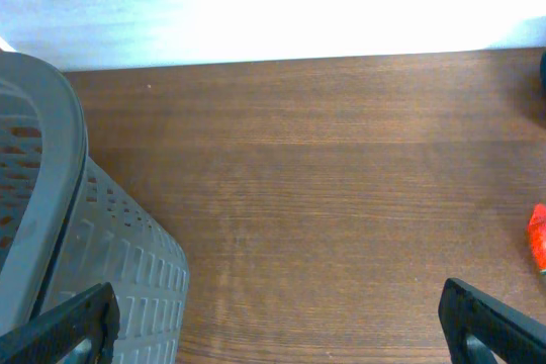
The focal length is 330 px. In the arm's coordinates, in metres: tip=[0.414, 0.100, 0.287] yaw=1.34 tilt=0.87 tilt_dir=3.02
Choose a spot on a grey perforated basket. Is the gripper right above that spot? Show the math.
Grey perforated basket: at (56, 233)
Spot straight below the gripper: (314, 318)
Error right in the image ≈ -0.100 m
Error up in the image ≈ 0.028 m
Image right, in the arm's axes = (cos(yaw), sin(yaw)) = (cos(1.34), sin(1.34)) = (0.229, 0.973)
Image up, in the arm's axes = (-sin(yaw), cos(yaw)) = (-0.973, 0.229)
Move = error right × image right + error up × image up = -0.100 × (0.229, 0.973) + 0.028 × (-0.973, 0.229) = (-0.050, -0.091) m
Goal = tip + move = (0.414, 0.100) + (-0.050, -0.091) = (0.364, 0.009) m
Length of the move = √((-0.050)² + (-0.091)²) = 0.104 m
Lined up (within 0.02 m)? 0.104 ≥ 0.02, so no
